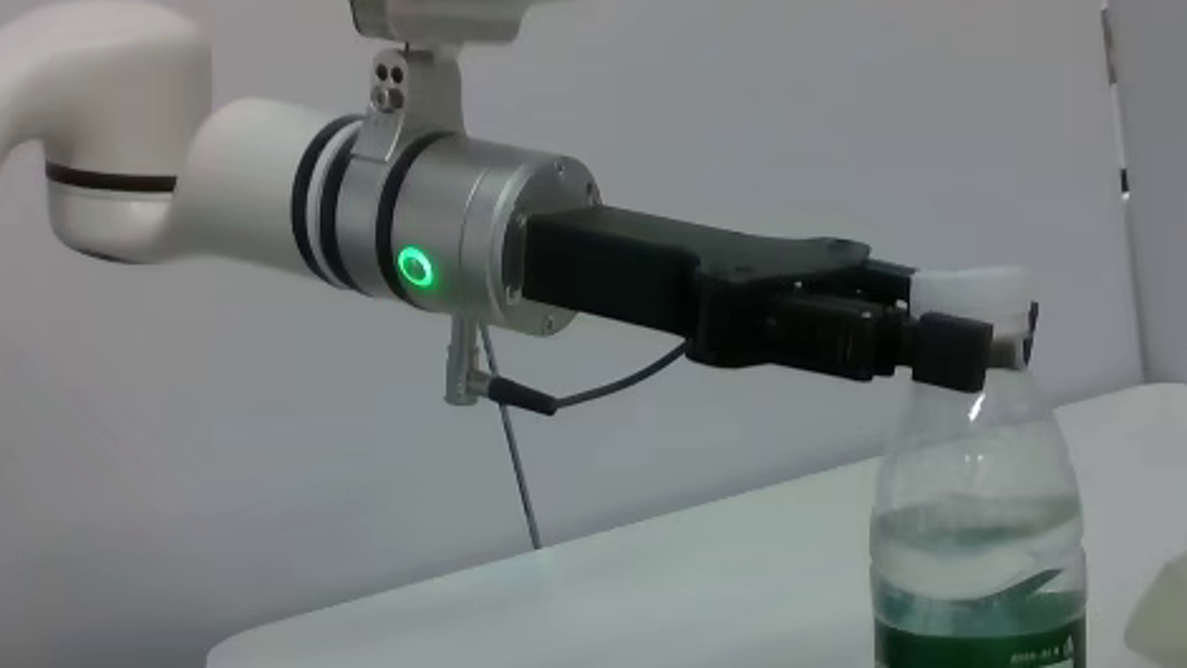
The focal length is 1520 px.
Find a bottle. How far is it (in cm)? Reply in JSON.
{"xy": [979, 558], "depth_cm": 38.9}
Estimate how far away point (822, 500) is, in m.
0.858
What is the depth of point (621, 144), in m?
0.850
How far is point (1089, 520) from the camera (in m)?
0.742
